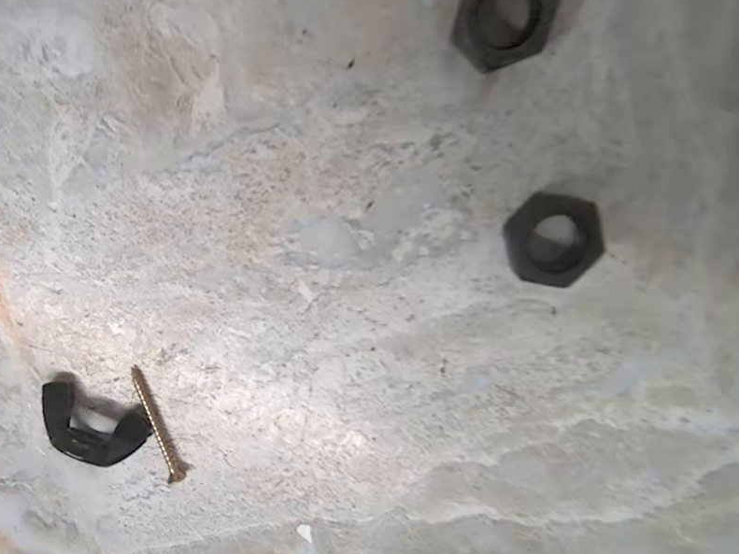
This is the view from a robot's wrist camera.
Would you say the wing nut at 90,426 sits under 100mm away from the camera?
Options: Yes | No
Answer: No
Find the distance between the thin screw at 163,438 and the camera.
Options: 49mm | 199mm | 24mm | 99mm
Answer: 199mm
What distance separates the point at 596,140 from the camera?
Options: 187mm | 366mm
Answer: 187mm
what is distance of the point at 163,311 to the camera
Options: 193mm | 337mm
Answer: 193mm
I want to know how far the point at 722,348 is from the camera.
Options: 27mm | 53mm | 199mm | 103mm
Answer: 199mm
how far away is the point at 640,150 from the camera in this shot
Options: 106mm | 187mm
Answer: 187mm
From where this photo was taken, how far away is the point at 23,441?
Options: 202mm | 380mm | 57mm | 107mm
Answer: 202mm
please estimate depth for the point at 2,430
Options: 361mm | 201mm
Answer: 201mm
